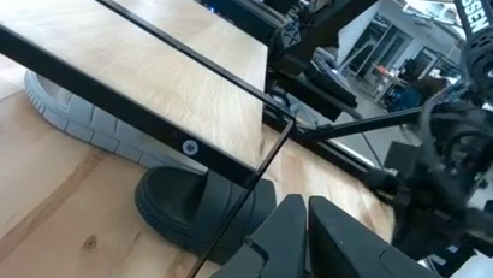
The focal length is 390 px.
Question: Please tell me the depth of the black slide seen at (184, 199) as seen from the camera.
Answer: The distance from the camera to the black slide seen at (184, 199) comes out to 315 mm.

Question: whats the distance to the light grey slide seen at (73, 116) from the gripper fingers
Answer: The gap from the gripper tips to the light grey slide seen at (73, 116) is around 269 mm.

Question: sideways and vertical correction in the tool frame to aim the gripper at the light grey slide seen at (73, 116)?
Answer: The sideways and vertical offset from the gripper's axis to the light grey slide seen at (73, 116) is 171 mm to the left and 31 mm down.

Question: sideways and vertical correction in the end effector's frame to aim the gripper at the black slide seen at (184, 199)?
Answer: Aligning the claw with the black slide seen at (184, 199) in the gripper's frame takes 82 mm to the left and 95 mm down.

